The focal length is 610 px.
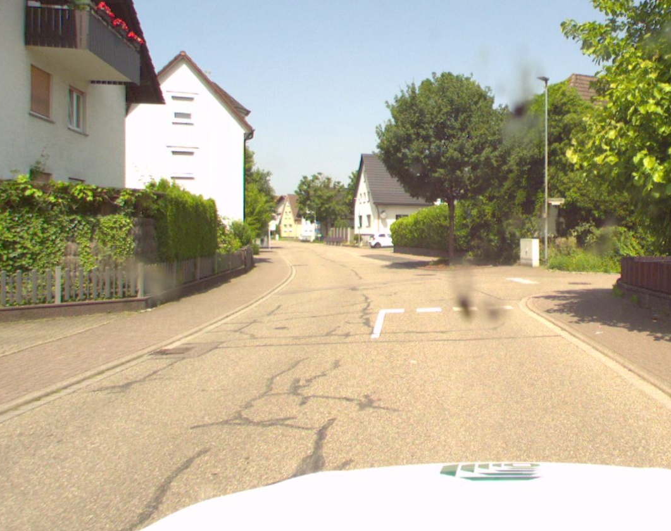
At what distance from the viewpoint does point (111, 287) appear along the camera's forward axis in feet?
45.1

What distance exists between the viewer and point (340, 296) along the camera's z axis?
15994mm

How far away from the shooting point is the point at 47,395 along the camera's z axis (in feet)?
23.3

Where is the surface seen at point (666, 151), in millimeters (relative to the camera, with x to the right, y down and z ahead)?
(4599, -1551, 7699)

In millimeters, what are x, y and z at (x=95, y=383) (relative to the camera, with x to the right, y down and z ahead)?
(-2476, 1247, 7617)

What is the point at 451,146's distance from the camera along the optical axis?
2313 centimetres

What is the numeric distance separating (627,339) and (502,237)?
21299mm

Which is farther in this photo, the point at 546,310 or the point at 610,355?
the point at 546,310

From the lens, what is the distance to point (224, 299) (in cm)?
1615

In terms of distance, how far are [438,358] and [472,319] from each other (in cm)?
351

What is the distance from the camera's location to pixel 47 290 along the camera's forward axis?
1320 cm

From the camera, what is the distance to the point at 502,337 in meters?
8.83

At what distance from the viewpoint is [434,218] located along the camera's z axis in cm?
3625

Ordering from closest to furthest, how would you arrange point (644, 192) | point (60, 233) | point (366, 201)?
1. point (644, 192)
2. point (60, 233)
3. point (366, 201)

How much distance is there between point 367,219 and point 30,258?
54019 mm

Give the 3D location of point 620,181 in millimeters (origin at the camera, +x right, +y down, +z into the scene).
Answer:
(4442, -1281, 8808)

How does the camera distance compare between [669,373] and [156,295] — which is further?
[156,295]

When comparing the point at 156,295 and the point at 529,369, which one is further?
the point at 156,295

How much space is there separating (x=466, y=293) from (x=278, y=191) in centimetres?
5781

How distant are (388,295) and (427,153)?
9.50 meters

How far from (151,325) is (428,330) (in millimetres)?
5103

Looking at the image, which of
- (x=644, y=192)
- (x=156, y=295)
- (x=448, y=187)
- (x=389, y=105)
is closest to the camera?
(x=644, y=192)

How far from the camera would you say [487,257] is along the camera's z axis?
1205 inches
